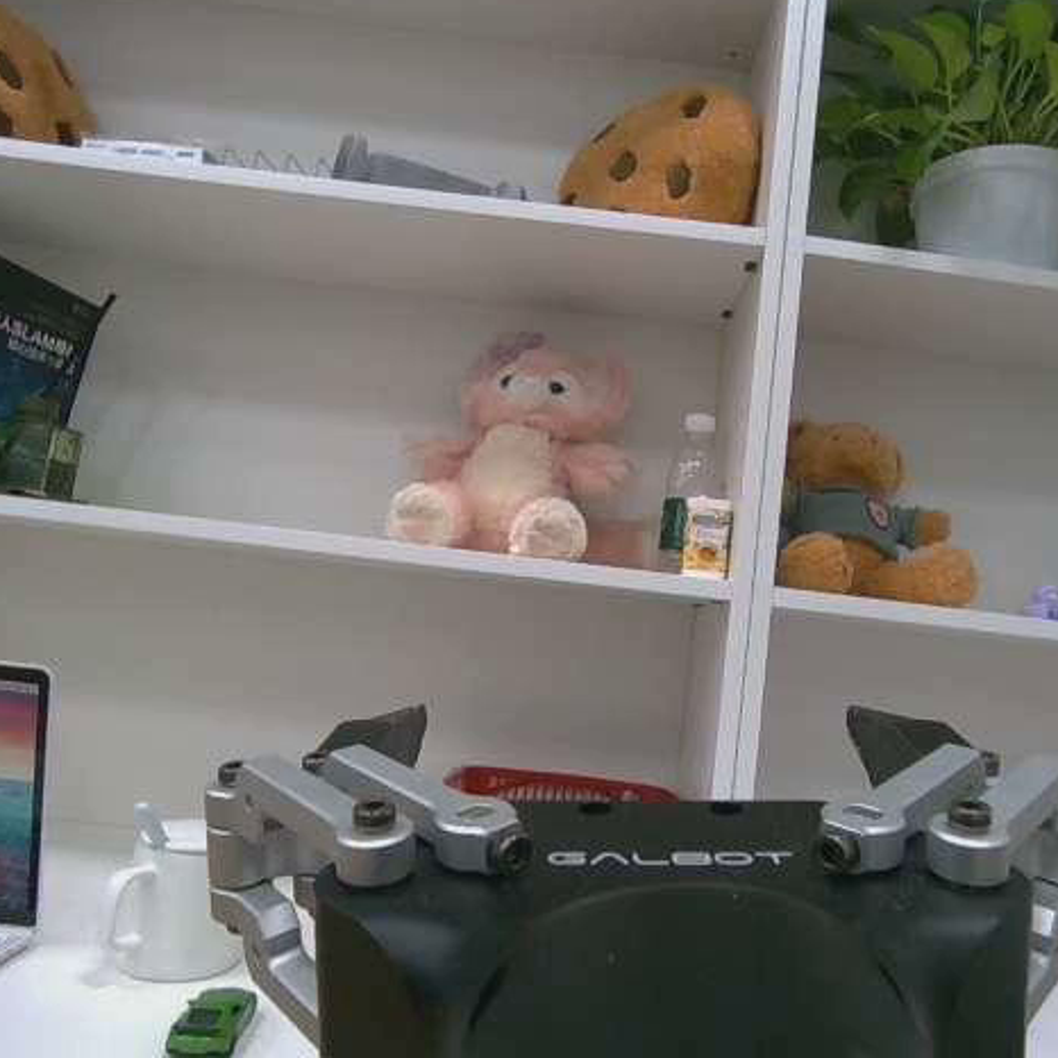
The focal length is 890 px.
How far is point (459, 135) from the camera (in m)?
1.112
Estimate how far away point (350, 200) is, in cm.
85.9
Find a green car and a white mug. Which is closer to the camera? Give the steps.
Green car: at (212, 1020), depth ~ 54.3 cm
White mug: at (171, 900), depth ~ 63.4 cm
Comparison: 54.3 < 63.4
Closer to the camera: green car
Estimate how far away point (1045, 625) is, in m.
0.830
